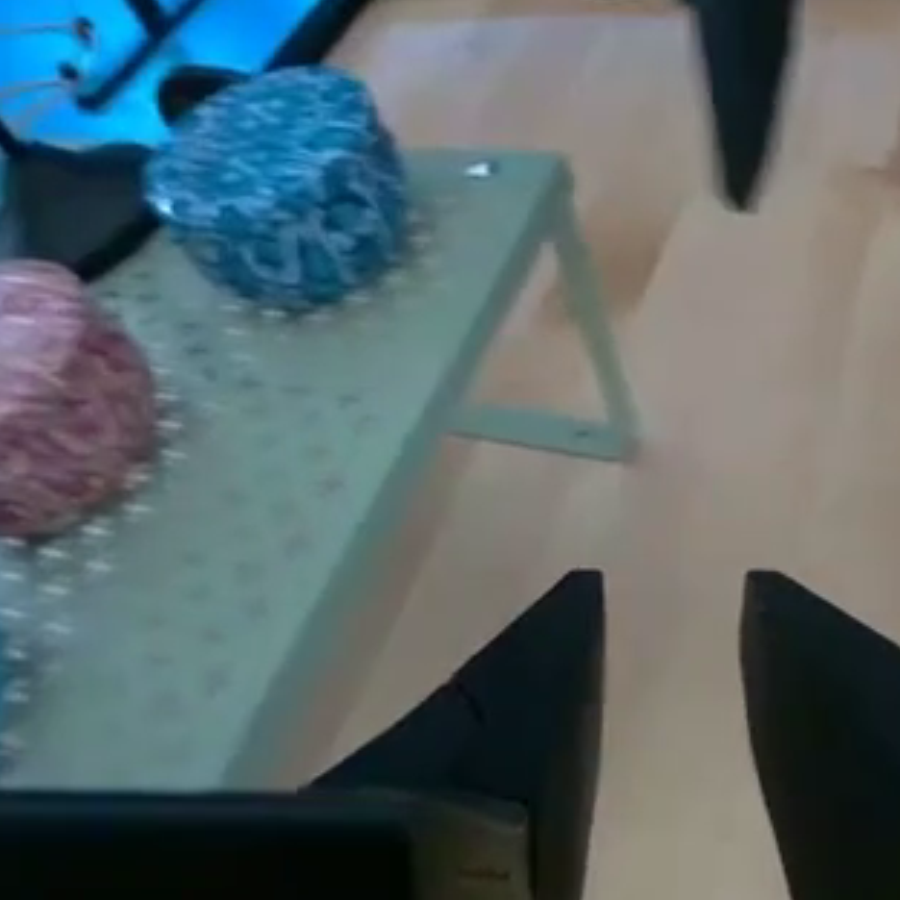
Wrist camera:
the blue patterned candle tin at (275,183) grip opening (inches) = 2.4
line length the blue patterned candle tin at (275,183) to the stand at (70,220) (inches) = 3.8
